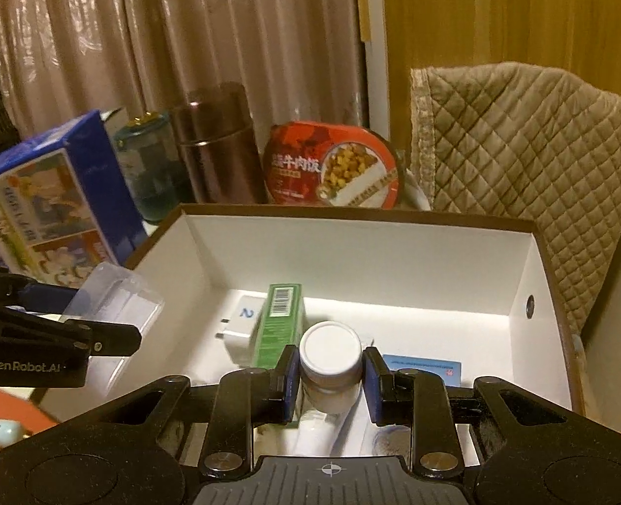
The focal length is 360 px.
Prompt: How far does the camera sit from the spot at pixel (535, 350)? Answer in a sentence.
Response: The depth is 23.4 cm.

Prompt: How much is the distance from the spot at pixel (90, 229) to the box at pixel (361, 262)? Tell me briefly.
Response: approx 29.1 cm

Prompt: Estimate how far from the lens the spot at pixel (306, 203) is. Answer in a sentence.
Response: That's 50.7 cm.

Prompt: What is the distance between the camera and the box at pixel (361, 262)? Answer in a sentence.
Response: It's 34.0 cm away.

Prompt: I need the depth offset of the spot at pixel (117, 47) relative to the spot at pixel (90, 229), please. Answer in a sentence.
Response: The spot at pixel (117, 47) is farther by 84.0 cm.

